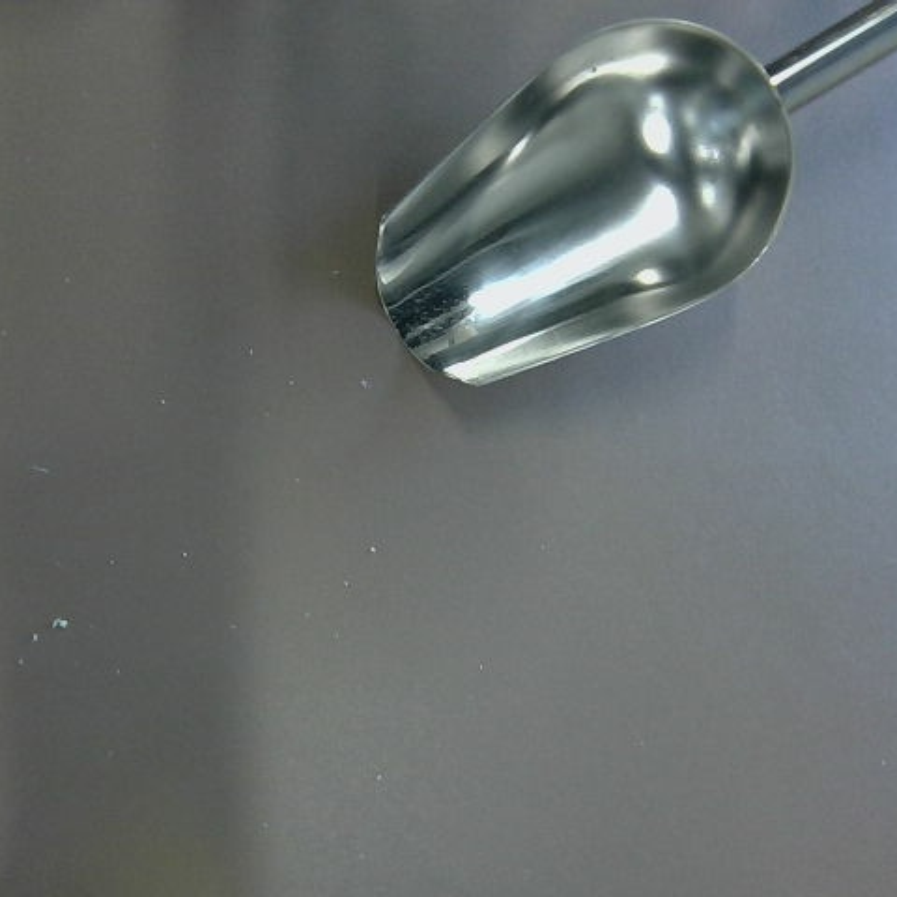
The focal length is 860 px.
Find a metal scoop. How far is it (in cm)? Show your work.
Position in the image: (621, 187)
Edges: (582, 45), (759, 255)
Apparent size = √((759 - 582)² + (255 - 45)²) = 275 px
Real size ≈ 9.4 cm
Depth = focal length · real size / apparent size = 860 · 9.4 / 275 = 29.4 cm
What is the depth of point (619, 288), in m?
0.306
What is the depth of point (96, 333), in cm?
32.0
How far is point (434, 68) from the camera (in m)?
0.327
